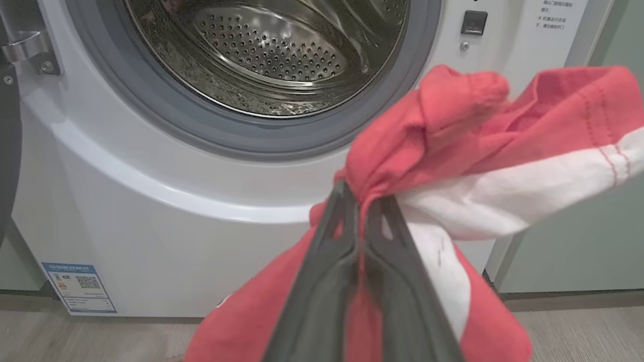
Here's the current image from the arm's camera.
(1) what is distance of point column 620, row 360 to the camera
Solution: 0.581 m.
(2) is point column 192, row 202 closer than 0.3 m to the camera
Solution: Nope.
